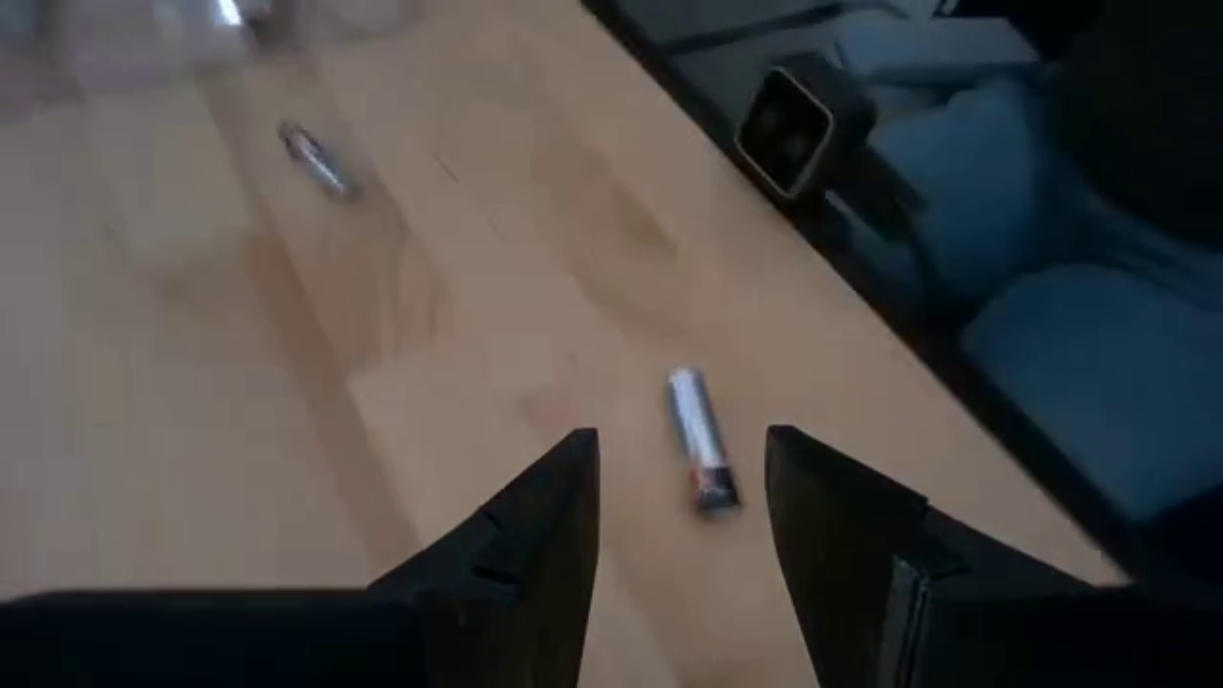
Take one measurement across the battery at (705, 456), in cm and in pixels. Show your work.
True size: about 4.9 cm
Opposite edges: (682, 366), (720, 511)
Apparent size = sqrt((720 - 682)^2 + (511 - 366)^2) = 150 px
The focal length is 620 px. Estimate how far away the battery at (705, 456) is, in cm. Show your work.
Distance = focal length * true size / apparent size = 620 * 4.9 / 150 = 20.3 cm
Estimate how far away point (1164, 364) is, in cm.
49.8
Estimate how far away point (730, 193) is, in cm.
28.1
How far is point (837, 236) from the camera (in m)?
0.268
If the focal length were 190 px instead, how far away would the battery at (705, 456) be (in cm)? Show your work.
Distance = focal length * true size / apparent size = 190 * 4.9 / 150 = 6.2 cm
